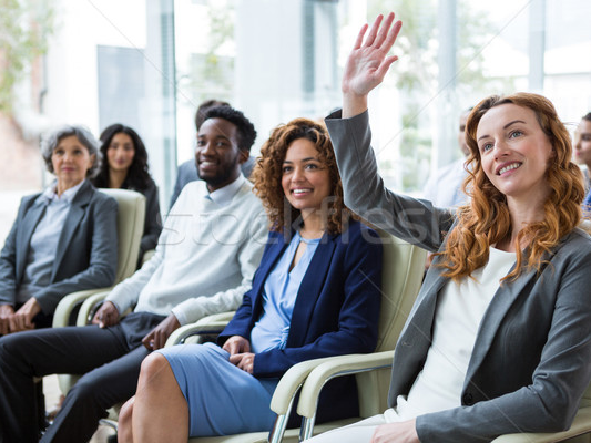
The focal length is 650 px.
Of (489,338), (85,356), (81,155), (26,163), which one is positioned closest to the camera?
(489,338)

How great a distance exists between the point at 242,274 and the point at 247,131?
565mm

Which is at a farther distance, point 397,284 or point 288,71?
point 288,71

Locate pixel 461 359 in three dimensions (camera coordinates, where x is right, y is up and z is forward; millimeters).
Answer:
(359, -298, 1389)

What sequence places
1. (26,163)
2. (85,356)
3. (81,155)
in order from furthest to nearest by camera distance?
(26,163)
(81,155)
(85,356)

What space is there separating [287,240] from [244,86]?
320 centimetres

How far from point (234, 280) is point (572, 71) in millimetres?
3306

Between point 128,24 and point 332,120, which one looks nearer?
point 332,120

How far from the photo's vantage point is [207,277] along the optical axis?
2.30 meters

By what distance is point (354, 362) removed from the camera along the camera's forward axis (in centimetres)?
163

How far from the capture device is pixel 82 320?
7.94 ft

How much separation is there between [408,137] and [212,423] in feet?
12.5

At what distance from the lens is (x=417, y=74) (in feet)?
16.2

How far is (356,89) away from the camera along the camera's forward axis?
1441mm

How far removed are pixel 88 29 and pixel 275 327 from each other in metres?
3.07

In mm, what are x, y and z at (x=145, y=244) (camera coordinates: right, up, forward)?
(-781, -119, 3396)

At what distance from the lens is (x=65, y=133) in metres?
2.87

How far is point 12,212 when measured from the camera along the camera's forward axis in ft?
13.2

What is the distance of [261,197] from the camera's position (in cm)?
214

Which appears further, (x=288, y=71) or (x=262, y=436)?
(x=288, y=71)

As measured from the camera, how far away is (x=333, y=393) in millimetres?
1733

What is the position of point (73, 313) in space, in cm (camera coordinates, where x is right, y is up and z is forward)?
(-86, -36, 254)

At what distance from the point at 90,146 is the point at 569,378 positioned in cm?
232
